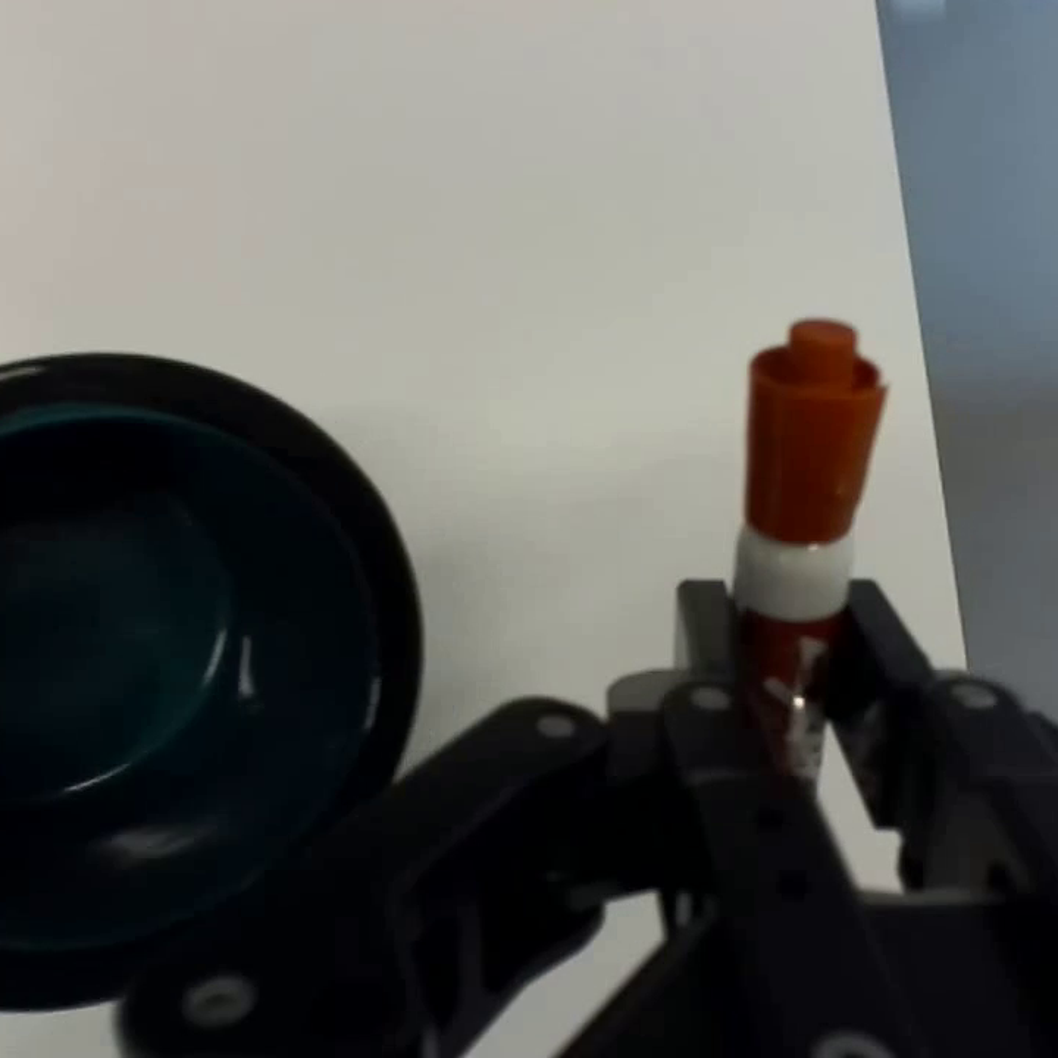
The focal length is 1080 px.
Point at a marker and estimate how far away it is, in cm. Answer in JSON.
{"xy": [814, 409], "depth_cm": 14.1}
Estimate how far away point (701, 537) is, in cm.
36.1
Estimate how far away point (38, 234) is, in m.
0.242
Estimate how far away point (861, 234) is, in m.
0.397
